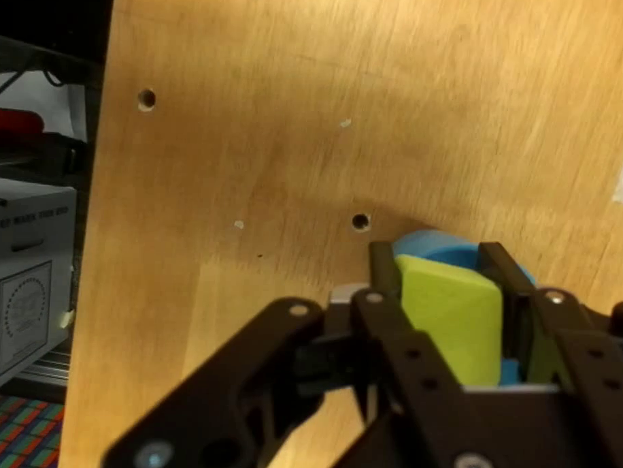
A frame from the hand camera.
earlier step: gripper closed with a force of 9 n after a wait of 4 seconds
the spot at pixel 383,13 or the yellow block at 459,304 nearer to camera

the yellow block at 459,304

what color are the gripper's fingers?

the gripper's fingers are black.

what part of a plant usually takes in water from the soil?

the roots

Where along the depth axis is the spot at pixel 415,406, counting from the camera? (Unit: cm)

7.9 centimeters

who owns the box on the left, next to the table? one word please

unknown

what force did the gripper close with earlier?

it closed with a force of 9 n.

please estimate depth for the spot at pixel 480,146
(Unit: cm)

26.5 centimeters

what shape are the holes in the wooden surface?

the holes are round.

